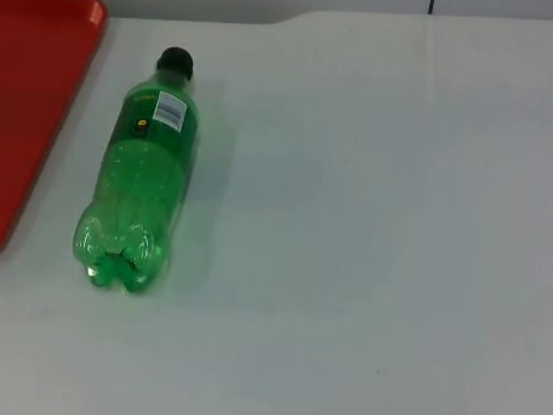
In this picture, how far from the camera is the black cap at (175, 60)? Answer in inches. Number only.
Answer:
24.5
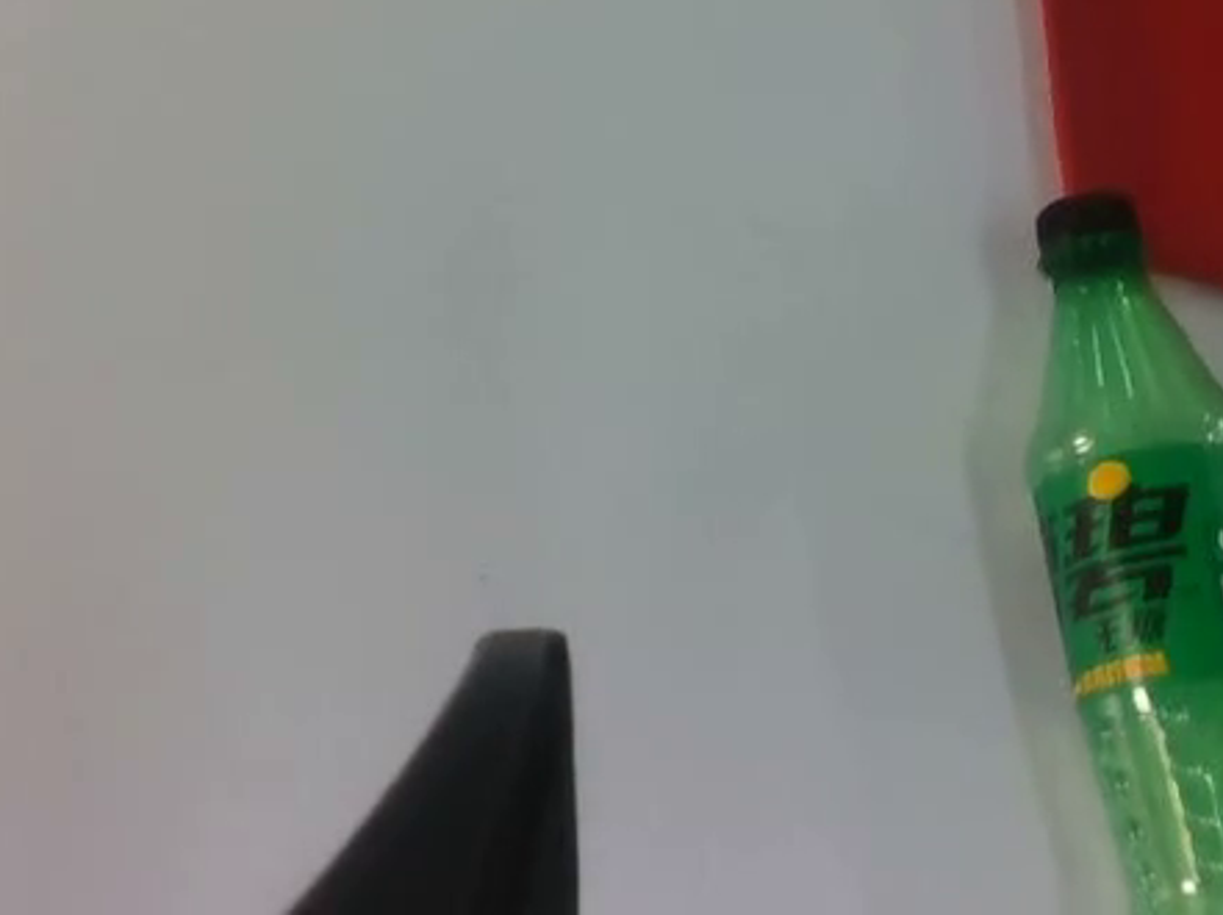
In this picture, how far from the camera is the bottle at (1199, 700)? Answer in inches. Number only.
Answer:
16.2
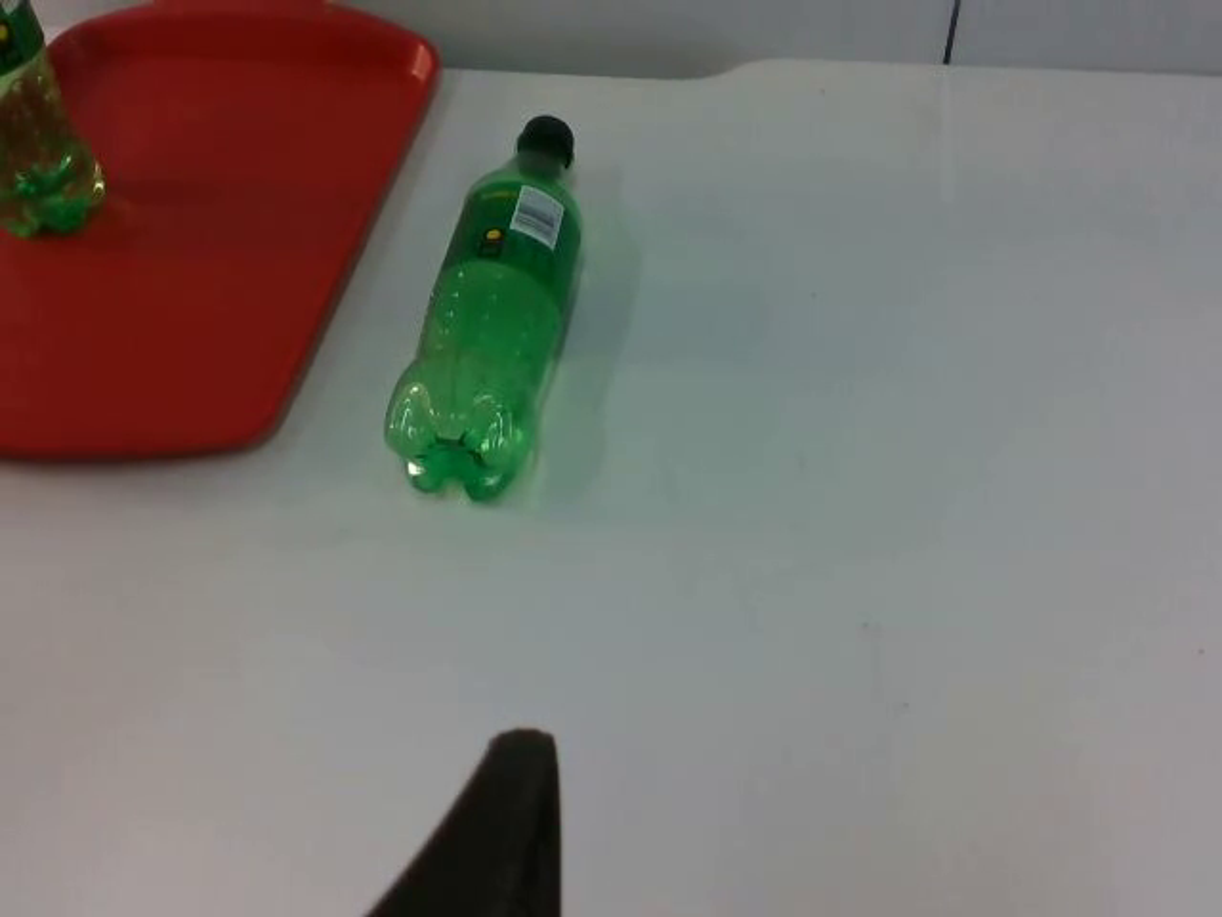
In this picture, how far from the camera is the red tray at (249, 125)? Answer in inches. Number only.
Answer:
27.6
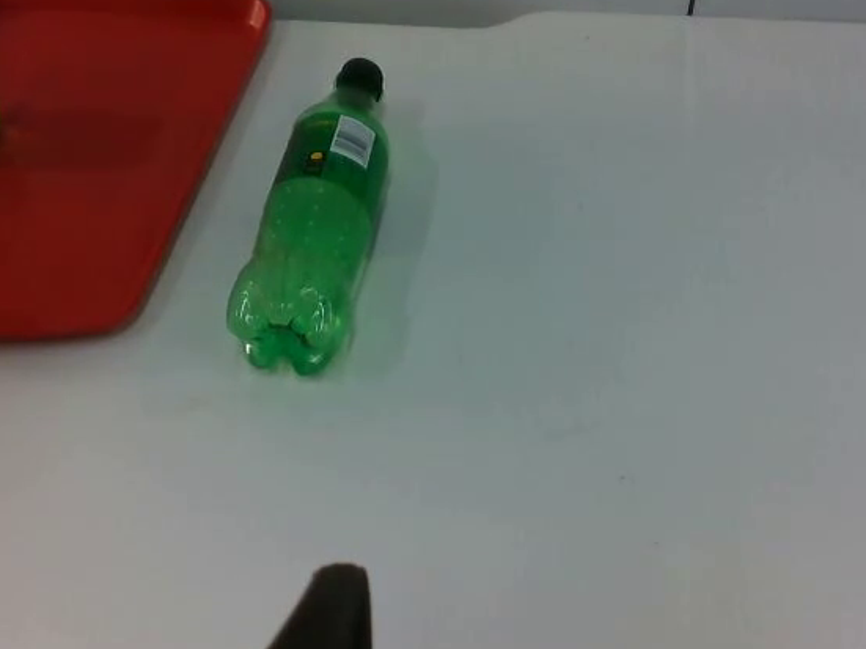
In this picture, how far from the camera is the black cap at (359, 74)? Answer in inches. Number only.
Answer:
24.5
